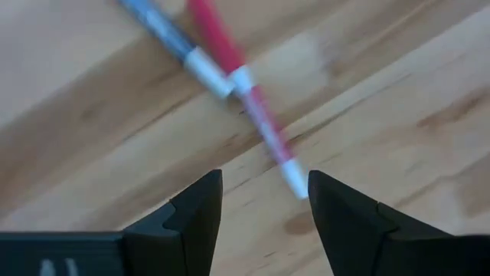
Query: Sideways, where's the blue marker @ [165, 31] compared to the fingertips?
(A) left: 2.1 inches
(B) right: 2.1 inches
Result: A
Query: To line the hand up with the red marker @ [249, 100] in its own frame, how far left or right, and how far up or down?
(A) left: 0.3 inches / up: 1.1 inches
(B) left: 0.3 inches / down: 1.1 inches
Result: A
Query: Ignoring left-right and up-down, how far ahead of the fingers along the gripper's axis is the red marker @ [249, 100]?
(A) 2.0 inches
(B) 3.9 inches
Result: A
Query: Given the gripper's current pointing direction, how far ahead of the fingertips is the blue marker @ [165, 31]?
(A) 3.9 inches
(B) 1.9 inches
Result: B
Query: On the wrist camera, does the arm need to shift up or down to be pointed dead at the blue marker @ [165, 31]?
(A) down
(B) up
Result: B
